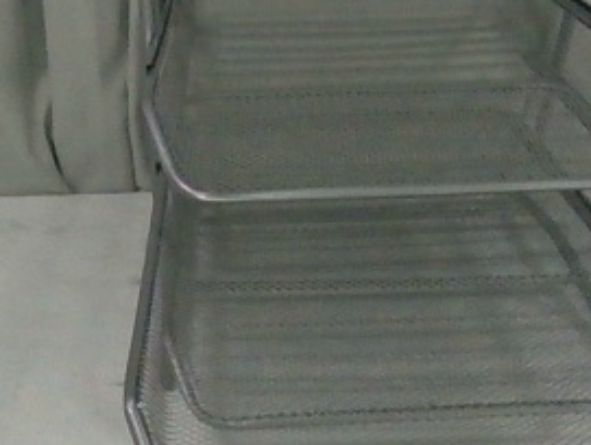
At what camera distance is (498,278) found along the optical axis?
0.63 m

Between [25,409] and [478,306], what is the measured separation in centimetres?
30.7

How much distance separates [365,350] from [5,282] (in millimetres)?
270

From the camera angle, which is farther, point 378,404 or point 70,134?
point 70,134

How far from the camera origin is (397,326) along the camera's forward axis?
581 millimetres

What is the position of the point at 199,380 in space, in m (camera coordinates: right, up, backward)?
(-0.059, -0.097, -0.527)

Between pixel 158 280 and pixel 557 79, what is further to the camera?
pixel 557 79

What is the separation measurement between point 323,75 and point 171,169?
13.52 inches

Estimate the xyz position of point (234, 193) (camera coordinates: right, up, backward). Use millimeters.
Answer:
(-28, 13, -398)

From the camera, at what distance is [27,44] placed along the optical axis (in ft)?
2.25

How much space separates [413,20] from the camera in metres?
0.69

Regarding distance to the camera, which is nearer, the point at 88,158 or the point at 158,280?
the point at 158,280

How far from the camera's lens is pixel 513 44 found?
2.330 feet

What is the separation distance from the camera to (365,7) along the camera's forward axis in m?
0.69

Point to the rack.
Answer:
(404,188)

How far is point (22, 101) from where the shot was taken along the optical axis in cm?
69.6

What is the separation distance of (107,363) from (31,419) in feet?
0.22

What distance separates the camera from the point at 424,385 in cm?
53.0
